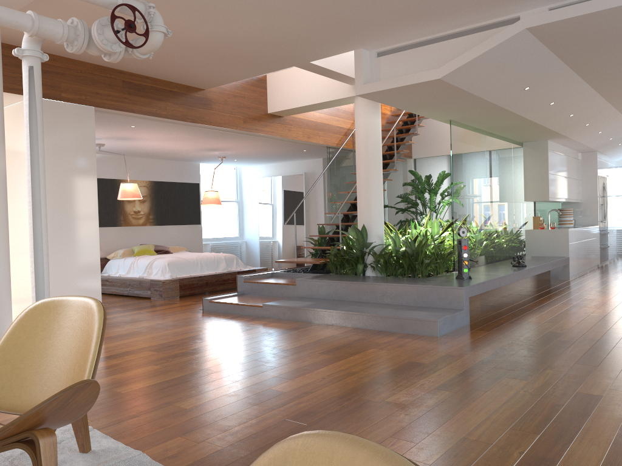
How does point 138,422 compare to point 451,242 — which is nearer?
point 138,422

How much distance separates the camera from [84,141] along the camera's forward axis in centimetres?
534

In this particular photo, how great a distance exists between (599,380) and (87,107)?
500 centimetres

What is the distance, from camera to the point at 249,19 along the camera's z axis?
438 centimetres

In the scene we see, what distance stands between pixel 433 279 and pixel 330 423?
136 inches

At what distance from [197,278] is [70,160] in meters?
3.26

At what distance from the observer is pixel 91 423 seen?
2866 millimetres

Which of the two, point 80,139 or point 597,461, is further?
point 80,139

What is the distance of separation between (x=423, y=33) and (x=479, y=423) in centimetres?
348

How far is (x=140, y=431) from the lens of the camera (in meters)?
2.73

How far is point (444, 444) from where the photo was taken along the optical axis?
2.47m

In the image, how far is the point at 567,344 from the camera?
170 inches

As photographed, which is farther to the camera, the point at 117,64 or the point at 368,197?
the point at 368,197

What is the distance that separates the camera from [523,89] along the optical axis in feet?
18.6

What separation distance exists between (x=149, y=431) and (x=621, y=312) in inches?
195

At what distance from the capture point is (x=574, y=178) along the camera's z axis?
10229 millimetres

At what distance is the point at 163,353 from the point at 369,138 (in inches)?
140

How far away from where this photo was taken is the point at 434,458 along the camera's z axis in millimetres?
2324

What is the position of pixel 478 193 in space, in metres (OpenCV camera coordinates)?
(2.29, -0.54, 7.38)

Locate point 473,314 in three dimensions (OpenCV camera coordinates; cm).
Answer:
(175, 87, 580)

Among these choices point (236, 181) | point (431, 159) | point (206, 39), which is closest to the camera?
point (206, 39)

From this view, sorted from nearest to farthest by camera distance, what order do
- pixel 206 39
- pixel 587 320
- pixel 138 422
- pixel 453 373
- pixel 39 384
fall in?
1. pixel 39 384
2. pixel 138 422
3. pixel 453 373
4. pixel 206 39
5. pixel 587 320

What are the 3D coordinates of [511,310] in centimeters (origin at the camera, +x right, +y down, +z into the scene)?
(220, 86, 592)
